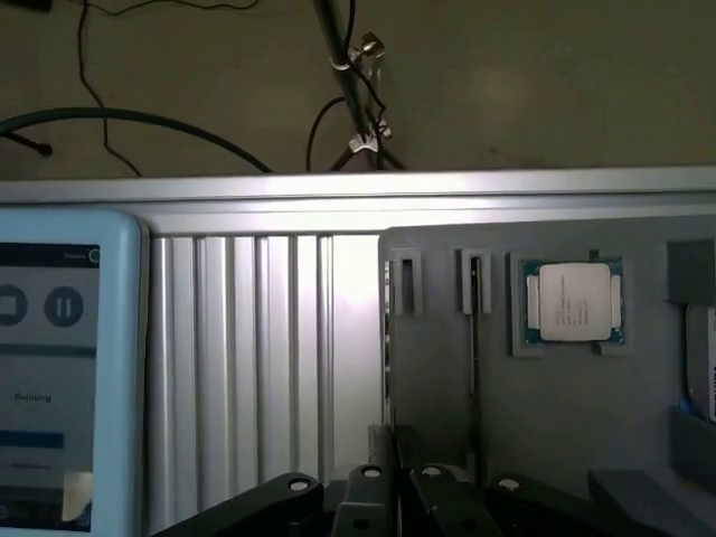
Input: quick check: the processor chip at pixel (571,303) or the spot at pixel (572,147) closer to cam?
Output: processor chip at pixel (571,303)
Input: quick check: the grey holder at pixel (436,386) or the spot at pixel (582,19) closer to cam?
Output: grey holder at pixel (436,386)
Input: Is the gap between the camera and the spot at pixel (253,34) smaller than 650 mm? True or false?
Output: False
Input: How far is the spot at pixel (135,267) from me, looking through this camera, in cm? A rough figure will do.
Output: 25
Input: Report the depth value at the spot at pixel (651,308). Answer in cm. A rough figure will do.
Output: 24
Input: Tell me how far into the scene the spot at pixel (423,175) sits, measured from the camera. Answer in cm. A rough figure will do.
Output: 26
